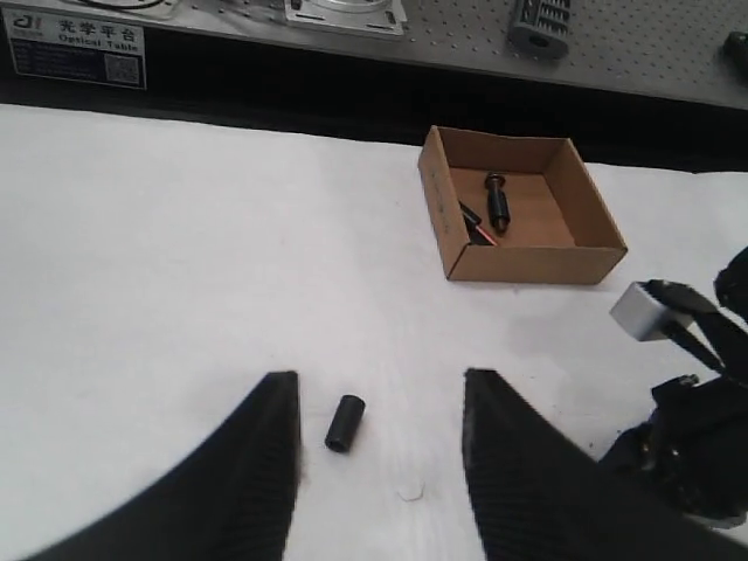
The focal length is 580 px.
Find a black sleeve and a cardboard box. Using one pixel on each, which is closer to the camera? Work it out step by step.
Black sleeve: at (345, 422), depth ≈ 37.6 cm
Cardboard box: at (520, 250), depth ≈ 47.3 cm
Comparison: 37.6 < 47.3
Closer to the camera: black sleeve
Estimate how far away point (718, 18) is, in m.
0.876
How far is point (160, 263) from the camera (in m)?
0.440
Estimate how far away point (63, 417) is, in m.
0.353
